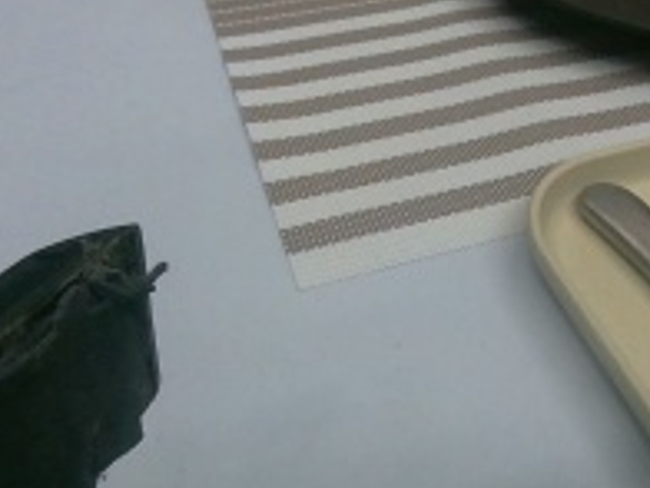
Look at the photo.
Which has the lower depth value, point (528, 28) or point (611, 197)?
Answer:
point (611, 197)
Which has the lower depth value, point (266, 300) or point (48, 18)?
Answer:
point (266, 300)
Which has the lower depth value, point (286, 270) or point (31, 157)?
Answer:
point (286, 270)
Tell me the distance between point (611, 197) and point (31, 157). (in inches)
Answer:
7.6
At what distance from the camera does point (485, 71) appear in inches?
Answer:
10.8
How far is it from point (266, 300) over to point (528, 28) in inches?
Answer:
6.9
